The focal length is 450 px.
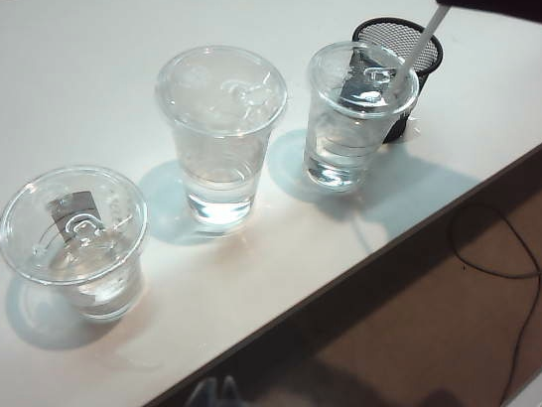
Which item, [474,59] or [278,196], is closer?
[278,196]

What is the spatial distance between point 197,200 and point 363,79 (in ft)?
0.584

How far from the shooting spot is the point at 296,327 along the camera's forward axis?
3.758ft

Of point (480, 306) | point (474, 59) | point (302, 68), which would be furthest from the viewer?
point (480, 306)

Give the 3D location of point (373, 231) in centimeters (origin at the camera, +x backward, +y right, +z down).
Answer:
(-45.2, 10.3, 2.8)

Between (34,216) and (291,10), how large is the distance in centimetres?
48.3

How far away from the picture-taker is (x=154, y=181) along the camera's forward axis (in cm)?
46.0

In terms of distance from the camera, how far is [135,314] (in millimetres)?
379

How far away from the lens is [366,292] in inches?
48.14

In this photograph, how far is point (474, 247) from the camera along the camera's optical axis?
1343 mm

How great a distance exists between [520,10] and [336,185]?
0.719ft

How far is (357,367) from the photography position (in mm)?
1104

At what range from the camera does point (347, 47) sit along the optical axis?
40.9 cm

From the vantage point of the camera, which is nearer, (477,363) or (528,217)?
(477,363)

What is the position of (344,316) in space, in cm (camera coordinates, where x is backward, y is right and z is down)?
(-117.7, 19.4, 29.6)

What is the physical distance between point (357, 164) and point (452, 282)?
0.969 m

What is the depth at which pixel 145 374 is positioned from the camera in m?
0.352

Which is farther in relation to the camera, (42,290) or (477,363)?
(477,363)

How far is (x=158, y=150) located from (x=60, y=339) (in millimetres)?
212

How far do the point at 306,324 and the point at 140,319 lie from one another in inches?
32.60

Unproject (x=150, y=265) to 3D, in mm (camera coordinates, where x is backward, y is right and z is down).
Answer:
(-406, -110, 56)

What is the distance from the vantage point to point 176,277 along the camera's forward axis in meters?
0.402

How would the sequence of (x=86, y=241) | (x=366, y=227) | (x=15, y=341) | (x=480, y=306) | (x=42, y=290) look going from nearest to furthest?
(x=86, y=241) < (x=15, y=341) < (x=42, y=290) < (x=366, y=227) < (x=480, y=306)
